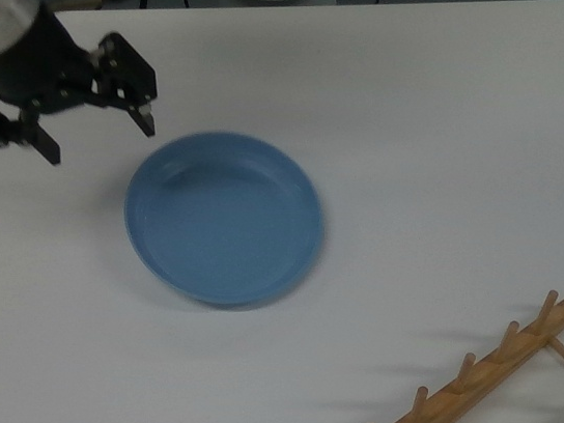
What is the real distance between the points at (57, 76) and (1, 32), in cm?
6.6
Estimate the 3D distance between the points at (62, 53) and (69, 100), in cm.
4.8
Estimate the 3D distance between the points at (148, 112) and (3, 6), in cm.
17.7
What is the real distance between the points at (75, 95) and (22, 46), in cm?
7.6
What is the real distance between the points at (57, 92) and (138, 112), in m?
0.071
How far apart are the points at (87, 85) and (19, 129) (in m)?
0.084
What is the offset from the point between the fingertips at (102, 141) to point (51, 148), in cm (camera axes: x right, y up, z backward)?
-4.4, -0.8, 0.6
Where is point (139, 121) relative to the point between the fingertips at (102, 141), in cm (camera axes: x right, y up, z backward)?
4.1, 1.0, 3.1
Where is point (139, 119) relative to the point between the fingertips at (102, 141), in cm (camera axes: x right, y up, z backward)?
4.2, 1.1, 3.5
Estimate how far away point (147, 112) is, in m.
0.801
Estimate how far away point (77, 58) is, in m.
0.730
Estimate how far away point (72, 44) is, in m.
0.726
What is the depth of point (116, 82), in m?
0.781
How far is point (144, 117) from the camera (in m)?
0.806
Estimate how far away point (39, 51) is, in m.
0.690
